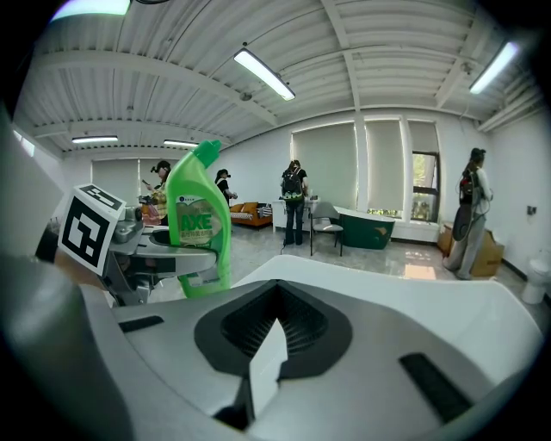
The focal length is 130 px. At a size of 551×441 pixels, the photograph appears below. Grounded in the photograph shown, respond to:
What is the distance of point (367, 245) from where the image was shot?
1926 millimetres

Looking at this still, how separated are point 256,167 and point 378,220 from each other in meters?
3.282

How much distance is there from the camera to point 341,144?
2439 millimetres

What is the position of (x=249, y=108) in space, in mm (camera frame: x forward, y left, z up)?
(2070, 553, 2154)

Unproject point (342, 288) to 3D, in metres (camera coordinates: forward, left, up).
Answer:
(0.518, -0.296, -0.321)

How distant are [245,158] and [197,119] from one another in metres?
1.794

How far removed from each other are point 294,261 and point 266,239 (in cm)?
188.9

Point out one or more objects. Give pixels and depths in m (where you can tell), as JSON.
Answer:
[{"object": "dark green tub", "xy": [371, 230], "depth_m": 1.849}, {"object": "bottle", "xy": [197, 220]}]

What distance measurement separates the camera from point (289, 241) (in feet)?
7.756

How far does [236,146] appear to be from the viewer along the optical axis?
3.953 m

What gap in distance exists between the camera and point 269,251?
2.099 meters

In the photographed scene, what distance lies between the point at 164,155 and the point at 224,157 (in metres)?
2.204

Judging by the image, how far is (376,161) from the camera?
2140 mm

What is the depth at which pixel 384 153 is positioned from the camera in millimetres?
2017

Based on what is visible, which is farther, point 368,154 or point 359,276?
point 368,154

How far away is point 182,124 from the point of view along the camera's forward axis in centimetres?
241.1

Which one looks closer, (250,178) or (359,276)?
(359,276)

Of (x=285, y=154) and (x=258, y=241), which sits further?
(x=285, y=154)
